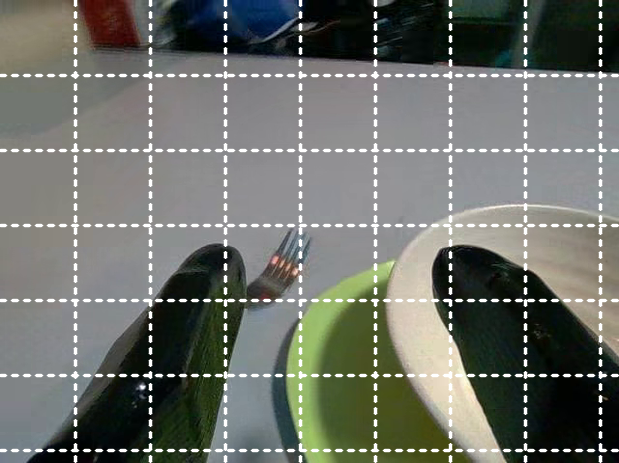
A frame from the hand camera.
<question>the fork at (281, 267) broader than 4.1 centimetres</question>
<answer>No</answer>
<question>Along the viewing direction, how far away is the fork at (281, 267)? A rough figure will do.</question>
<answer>About 27 centimetres</answer>
